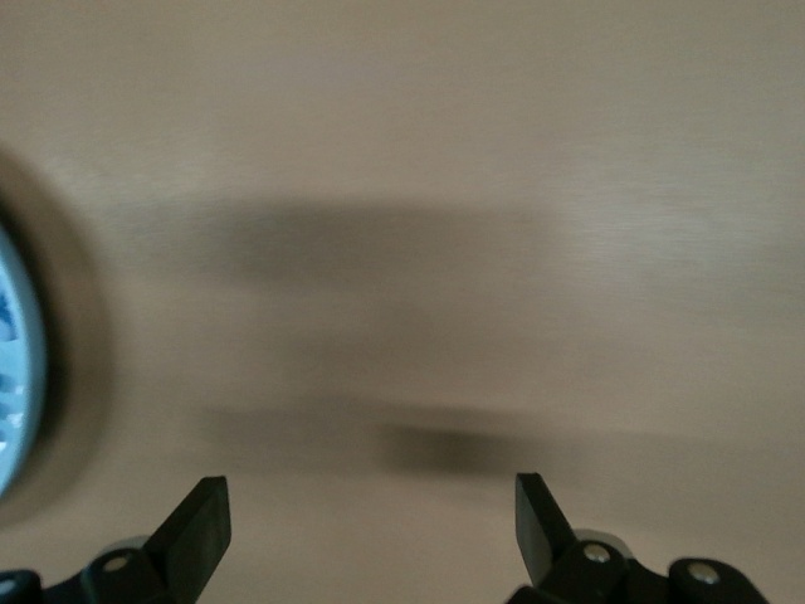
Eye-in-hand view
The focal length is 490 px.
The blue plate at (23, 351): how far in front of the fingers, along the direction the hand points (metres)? Estimated 0.037 metres.
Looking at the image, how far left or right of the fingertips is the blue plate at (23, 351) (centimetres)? 14.3 centimetres left.
